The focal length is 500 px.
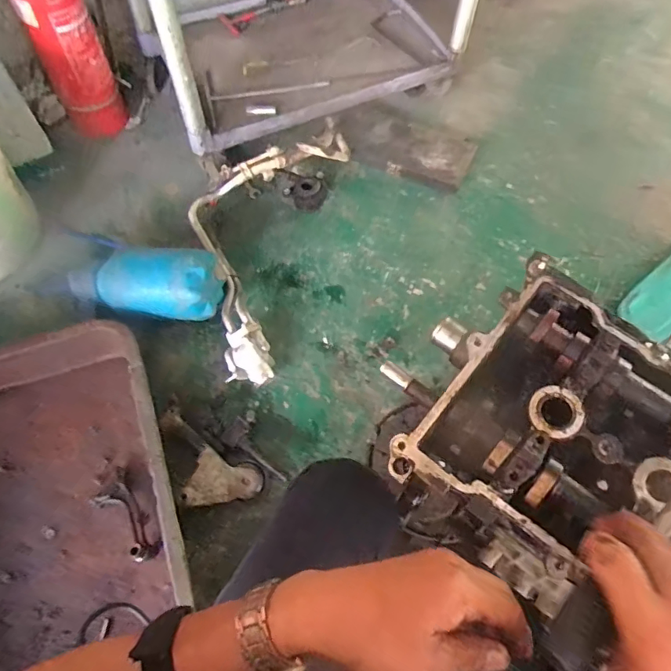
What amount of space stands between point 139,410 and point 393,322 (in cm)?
50.6

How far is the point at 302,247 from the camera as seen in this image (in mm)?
1096

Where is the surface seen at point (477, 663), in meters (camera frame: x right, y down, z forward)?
(0.082, 0.188, 0.286)

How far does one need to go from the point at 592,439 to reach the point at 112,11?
1303 mm

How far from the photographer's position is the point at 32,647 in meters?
0.71

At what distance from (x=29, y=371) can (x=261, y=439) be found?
17.02 inches

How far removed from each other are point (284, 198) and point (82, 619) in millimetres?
850

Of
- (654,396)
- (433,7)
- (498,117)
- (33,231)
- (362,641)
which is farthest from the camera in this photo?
(433,7)

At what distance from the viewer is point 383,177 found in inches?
46.81

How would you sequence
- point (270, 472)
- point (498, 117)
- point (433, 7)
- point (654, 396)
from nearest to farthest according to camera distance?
1. point (654, 396)
2. point (270, 472)
3. point (498, 117)
4. point (433, 7)

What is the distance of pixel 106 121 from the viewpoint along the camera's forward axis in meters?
1.21

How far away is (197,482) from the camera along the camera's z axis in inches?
31.22

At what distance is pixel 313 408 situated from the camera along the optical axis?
0.93 m

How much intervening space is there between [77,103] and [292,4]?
588mm

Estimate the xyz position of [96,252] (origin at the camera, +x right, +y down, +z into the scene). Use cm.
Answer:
(-51.1, -17.8, 110.1)

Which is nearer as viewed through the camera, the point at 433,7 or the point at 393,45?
the point at 393,45

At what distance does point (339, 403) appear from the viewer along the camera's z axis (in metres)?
0.94

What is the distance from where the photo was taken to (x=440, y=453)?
393 millimetres

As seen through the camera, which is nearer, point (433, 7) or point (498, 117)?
point (498, 117)

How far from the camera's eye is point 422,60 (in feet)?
4.03

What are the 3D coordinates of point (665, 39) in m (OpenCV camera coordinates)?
(0.988, -0.885, 1.476)

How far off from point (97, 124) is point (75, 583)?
3.227ft

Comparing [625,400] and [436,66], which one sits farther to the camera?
[436,66]
